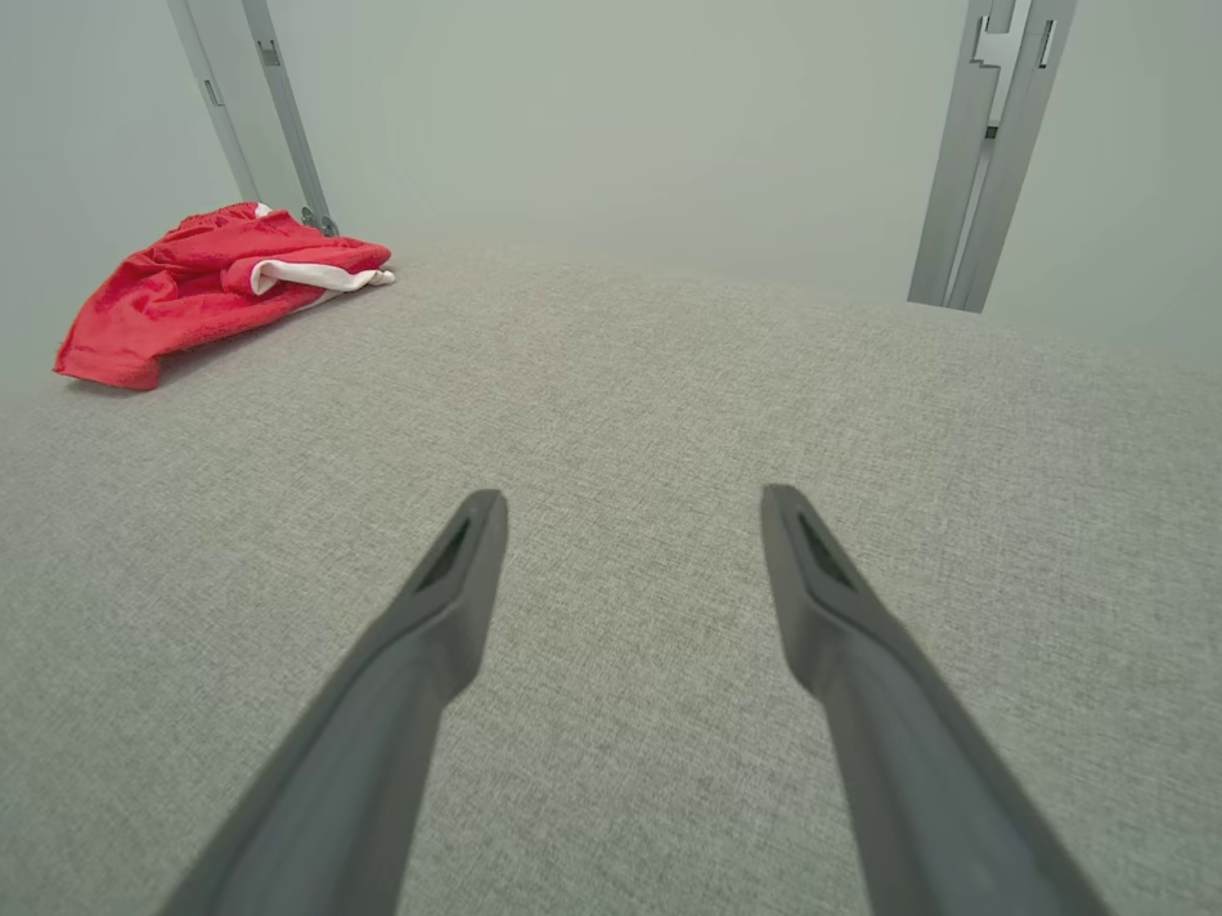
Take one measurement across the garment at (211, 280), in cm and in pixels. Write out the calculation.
True size: about 19.8 cm
Edge pixels: (55, 363), (314, 227)
Apparent size = sqrt((314 - 55)^2 + (363 - 227)^2) = 293 px
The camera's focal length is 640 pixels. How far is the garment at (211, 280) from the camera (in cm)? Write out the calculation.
Distance = focal length * true size / apparent size = 640 * 19.8 / 293 = 43.2 cm
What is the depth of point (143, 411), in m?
0.345
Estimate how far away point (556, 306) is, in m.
0.400
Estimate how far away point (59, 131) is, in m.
0.807
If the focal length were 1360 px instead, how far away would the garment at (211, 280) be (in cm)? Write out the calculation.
Distance = focal length * true size / apparent size = 1360 * 19.8 / 293 = 91.9 cm
